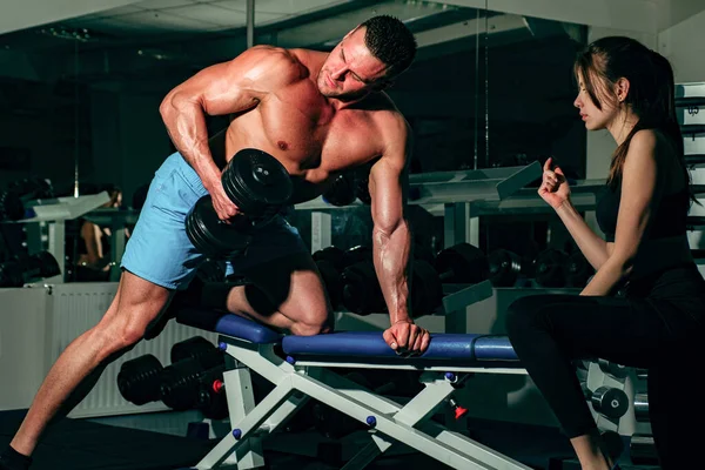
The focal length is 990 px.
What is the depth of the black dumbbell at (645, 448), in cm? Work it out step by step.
Edge pixels: (644, 434), (644, 465)
True span ≈ 9.1 cm
Span in pixels = 465 - 434 = 31 px
Depth = focal length · true span / span in pixels = 990 · 9.1 / 31 = 290.6 cm
